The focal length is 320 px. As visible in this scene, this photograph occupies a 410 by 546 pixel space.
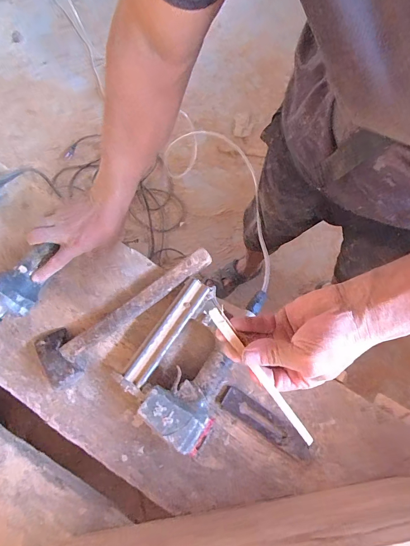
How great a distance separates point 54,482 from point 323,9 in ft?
2.10

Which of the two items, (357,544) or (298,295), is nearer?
(357,544)

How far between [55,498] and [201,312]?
14.00 inches

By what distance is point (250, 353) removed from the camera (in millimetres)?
305

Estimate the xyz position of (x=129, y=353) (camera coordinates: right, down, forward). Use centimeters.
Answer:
(-12.6, 13.4, 52.7)

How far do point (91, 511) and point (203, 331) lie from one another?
317 millimetres

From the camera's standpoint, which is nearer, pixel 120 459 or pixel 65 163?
pixel 120 459

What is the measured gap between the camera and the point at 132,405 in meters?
0.51

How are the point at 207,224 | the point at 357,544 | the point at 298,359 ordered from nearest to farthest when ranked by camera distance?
the point at 298,359 < the point at 357,544 < the point at 207,224

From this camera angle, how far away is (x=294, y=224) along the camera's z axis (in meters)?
0.69

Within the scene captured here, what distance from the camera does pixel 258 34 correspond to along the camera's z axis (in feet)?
4.54

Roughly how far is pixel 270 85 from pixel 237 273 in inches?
42.01

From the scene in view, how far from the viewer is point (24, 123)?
4.596ft

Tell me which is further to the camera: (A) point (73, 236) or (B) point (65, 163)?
(B) point (65, 163)

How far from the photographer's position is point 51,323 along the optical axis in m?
0.53

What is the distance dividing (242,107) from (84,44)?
2.634ft

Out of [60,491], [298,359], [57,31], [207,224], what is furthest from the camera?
[57,31]

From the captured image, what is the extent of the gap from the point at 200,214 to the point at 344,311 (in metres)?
1.11

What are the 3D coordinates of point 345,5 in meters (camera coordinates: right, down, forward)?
(0.088, -0.168, 0.198)

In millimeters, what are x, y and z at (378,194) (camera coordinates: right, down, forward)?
(222, -101, 405)

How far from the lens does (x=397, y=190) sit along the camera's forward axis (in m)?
0.37

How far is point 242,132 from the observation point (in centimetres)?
145.1

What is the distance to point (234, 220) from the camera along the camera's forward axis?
1.35 m
